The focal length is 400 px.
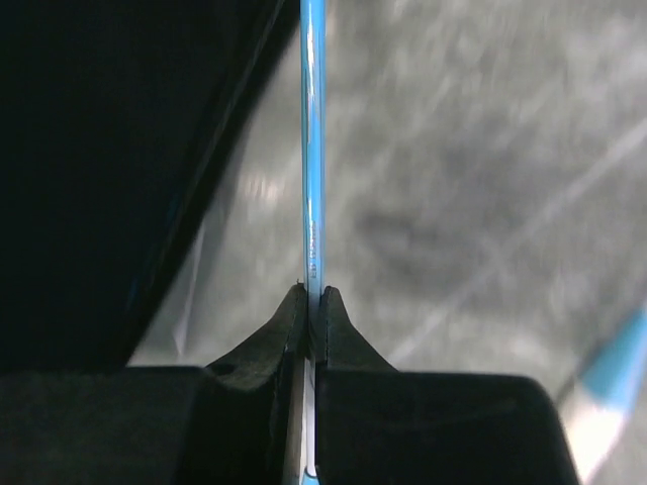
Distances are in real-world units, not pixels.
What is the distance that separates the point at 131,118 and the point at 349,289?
13.1 centimetres

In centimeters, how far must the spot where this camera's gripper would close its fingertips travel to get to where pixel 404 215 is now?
6.3

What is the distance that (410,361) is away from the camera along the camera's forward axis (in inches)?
8.55

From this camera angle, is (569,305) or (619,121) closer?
(619,121)

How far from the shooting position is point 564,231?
0.18m

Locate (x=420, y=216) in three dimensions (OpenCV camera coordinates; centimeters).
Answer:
(4.2, -1.1, 18.7)

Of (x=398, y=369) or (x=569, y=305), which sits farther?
(x=569, y=305)

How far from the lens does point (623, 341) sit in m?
0.18

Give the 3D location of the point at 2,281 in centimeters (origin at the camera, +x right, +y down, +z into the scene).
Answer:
(-18.1, 2.2, 21.6)

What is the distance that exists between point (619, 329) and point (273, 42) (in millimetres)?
215

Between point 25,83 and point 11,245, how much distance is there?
85 millimetres

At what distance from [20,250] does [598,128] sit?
286 millimetres

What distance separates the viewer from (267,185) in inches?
7.38

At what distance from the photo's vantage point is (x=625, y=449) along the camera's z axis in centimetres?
22.7

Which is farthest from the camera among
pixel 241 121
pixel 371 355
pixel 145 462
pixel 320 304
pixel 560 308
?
pixel 560 308

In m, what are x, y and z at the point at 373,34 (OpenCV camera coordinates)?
(0.017, -0.084, 0.160)

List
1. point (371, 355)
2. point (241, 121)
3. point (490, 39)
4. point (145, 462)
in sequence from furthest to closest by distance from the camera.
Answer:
point (241, 121), point (490, 39), point (371, 355), point (145, 462)

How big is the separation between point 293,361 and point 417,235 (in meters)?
0.13

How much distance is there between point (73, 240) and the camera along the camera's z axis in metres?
0.21

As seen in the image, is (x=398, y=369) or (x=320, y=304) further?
(x=320, y=304)

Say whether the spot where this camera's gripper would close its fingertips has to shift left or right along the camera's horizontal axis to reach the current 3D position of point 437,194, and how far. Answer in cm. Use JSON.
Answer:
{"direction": "right", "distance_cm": 5.4}

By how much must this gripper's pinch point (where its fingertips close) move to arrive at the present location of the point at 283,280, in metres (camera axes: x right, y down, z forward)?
(-0.019, 0.002, 0.057)

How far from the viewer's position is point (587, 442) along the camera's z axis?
19.9 centimetres

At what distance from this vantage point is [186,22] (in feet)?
0.54

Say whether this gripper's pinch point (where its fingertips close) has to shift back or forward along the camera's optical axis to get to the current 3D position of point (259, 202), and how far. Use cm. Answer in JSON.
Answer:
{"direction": "forward", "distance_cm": 4.2}

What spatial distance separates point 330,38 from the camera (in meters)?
0.16

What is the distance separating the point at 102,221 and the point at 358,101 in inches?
5.55
